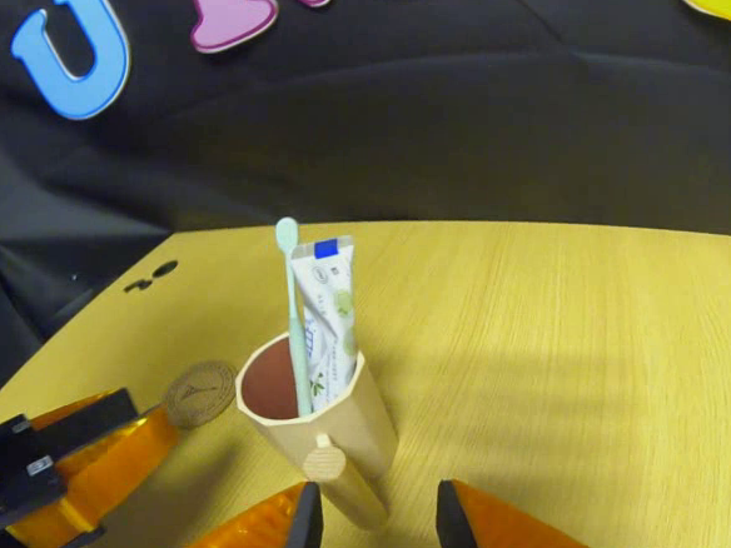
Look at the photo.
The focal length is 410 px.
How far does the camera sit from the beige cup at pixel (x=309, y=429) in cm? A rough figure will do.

18 centimeters

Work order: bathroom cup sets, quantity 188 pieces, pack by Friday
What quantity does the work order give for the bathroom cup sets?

188 pieces

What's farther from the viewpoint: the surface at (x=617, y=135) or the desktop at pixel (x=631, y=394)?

the surface at (x=617, y=135)

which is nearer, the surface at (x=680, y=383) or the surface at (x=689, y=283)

the surface at (x=680, y=383)

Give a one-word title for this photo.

Toiletries

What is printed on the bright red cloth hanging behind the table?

The cloth is black, not red.

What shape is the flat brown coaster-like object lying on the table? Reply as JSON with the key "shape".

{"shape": "round"}

